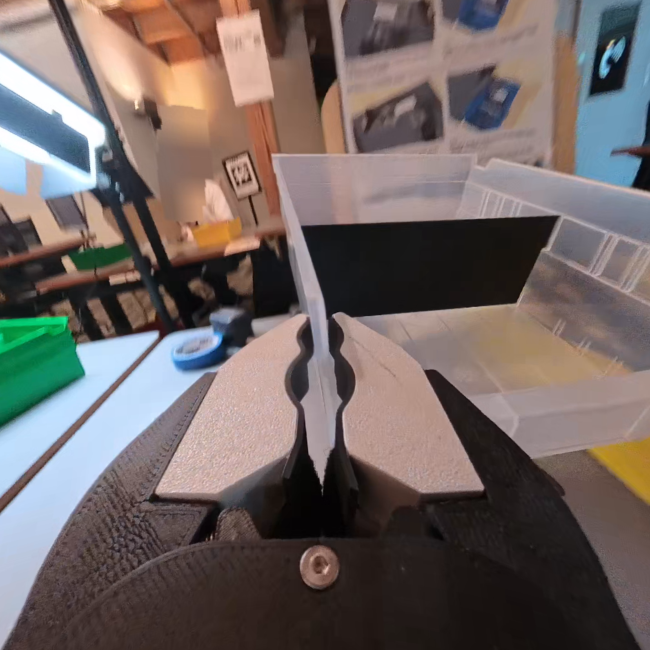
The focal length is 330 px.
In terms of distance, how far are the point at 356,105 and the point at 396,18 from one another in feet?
0.366

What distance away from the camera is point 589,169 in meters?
4.383

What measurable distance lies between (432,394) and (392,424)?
0.62 inches

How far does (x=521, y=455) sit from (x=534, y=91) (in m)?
0.567

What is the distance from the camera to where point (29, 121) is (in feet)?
1.587

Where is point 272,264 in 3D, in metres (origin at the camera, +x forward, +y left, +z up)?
(2.141, 0.339, 0.384)

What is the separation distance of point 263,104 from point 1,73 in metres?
2.252

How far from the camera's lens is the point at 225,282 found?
7.900 feet

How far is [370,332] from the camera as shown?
0.365 ft

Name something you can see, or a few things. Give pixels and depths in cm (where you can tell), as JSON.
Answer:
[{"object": "black divider", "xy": [419, 263], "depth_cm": 24.4}, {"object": "clear plastic bin", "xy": [525, 356]}, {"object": "blue tape roll", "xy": [198, 350]}]

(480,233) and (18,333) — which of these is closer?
(480,233)

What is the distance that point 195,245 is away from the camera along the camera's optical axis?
201.3 centimetres

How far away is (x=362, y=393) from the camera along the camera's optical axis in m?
0.086

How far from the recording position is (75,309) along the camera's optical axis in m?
2.143

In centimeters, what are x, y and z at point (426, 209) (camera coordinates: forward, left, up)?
(36.3, -10.9, 12.4)

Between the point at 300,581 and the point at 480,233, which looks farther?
the point at 480,233

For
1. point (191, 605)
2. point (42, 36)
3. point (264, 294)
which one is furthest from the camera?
point (42, 36)

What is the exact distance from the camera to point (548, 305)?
0.832 ft
